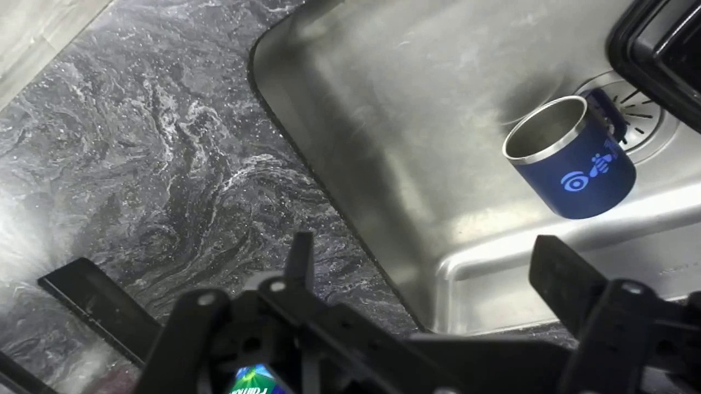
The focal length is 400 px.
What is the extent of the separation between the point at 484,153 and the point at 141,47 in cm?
38.1

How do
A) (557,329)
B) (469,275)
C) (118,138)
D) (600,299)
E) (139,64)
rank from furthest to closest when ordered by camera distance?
1. (469,275)
2. (557,329)
3. (118,138)
4. (139,64)
5. (600,299)

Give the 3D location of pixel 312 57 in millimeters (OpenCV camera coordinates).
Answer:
(-42, -161, 456)

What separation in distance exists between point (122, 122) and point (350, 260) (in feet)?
0.917

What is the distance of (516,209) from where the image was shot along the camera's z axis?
0.526 metres

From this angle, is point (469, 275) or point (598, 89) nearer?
point (598, 89)

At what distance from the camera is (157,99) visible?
384mm

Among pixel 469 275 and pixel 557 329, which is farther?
pixel 469 275

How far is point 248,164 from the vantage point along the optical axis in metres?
0.406

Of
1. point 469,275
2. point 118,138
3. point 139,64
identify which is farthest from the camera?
point 469,275

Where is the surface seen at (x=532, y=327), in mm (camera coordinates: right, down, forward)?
(224, 158, 494)

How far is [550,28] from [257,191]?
13.29 inches

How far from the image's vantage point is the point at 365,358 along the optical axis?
81mm

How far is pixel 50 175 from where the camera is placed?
0.478 metres

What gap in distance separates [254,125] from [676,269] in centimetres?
48.7

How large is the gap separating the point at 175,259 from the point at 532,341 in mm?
504

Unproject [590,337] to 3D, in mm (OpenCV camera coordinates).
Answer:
(53, 30, 88)

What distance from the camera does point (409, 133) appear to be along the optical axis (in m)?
0.492

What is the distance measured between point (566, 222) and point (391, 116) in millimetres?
266

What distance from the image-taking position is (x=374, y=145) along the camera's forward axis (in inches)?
20.03

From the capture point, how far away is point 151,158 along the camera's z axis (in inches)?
16.87

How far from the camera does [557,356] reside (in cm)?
9.1

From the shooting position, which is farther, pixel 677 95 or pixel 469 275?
pixel 469 275
